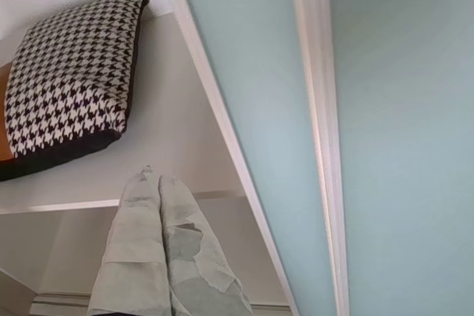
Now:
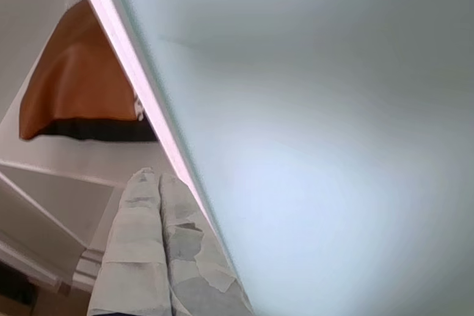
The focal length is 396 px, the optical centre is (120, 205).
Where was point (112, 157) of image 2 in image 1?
[10, 192]
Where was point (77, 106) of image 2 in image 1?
out of view
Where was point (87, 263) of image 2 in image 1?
[40, 306]
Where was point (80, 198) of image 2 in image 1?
[21, 246]
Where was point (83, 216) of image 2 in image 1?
[27, 263]
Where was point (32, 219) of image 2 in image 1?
out of view
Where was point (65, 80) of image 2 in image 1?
out of view
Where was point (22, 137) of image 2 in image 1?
out of view
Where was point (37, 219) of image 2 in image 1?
out of view
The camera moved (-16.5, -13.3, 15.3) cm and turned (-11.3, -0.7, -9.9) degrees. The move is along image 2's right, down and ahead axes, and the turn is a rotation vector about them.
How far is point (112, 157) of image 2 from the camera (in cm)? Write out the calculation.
In image 1: (10, 192)
Lens distortion: small
Corrected for the turn = (10, 192) rotated by (11.3, 0.7, 9.9) degrees = (23, 94)
Parallax in x = 23 - 112 = -89 px
Pixels from centre = 23 - 120 = -97 px
Depth = (focal length * move right - pixels from centre * move ahead) / parallax = (396 * (-16.5) - (-97) * 15.3) / (-89) = (-6534 - (-1484.1)) / (-89) = -5049.9 / (-89) = 56.7 cm
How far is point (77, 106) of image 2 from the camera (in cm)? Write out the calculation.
In image 1: out of view, so can't triangulate
Estimated depth ≈ 52.3 cm
